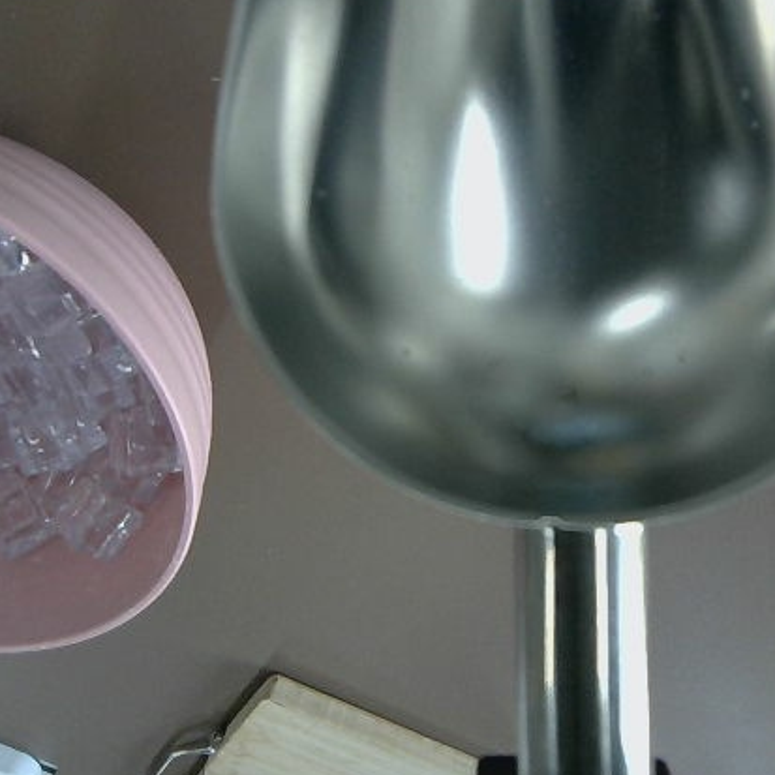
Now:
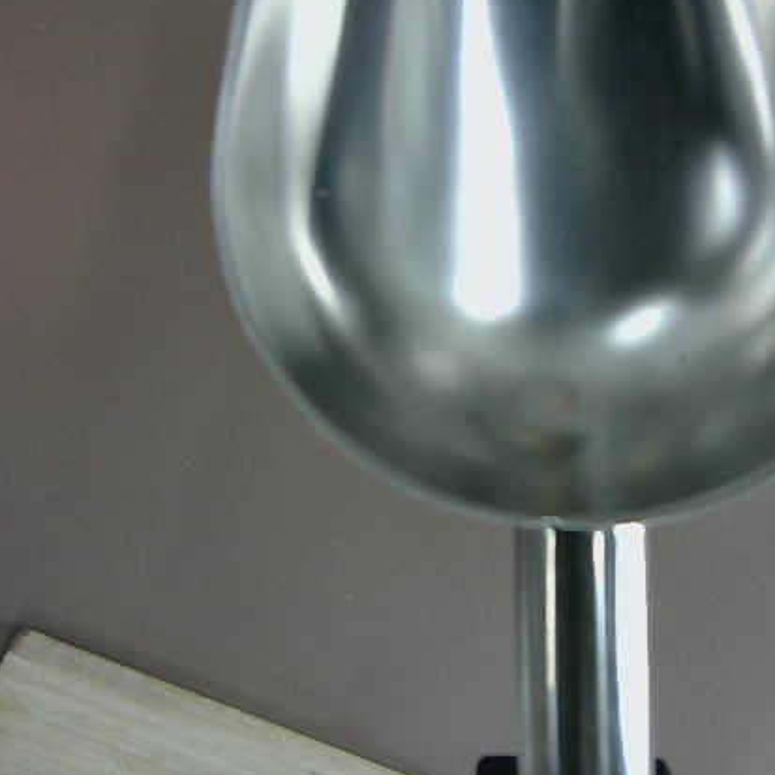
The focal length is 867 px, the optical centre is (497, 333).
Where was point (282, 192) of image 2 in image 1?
moved
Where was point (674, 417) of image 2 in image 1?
moved
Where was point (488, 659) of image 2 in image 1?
[690, 732]
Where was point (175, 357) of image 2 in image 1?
hidden
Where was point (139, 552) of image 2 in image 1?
[390, 625]
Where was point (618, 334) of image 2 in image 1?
moved
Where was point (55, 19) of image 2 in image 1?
hidden
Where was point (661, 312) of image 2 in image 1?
moved
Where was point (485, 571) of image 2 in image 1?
[705, 668]
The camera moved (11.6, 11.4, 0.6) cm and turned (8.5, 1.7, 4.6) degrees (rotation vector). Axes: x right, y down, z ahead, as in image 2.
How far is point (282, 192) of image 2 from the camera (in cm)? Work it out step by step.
Same point in image 1: it moved, so can't triangulate
Depth by eye: about 12.9 cm
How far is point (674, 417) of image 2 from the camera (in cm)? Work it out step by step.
Same point in image 1: it moved, so can't triangulate
Depth by eye: about 12.9 cm
